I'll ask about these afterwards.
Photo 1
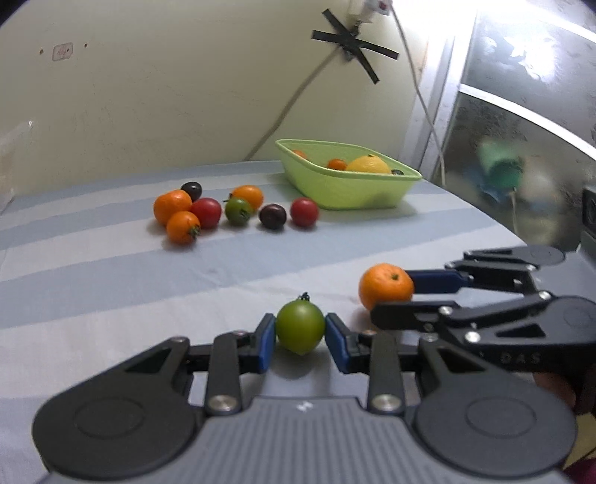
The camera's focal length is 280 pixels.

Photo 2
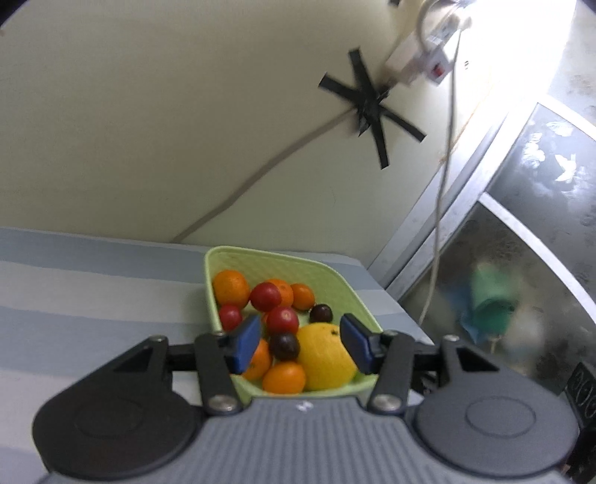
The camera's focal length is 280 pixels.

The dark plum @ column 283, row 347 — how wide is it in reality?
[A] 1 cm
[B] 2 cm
B
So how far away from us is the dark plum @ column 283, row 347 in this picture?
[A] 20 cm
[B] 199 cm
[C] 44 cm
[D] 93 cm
A
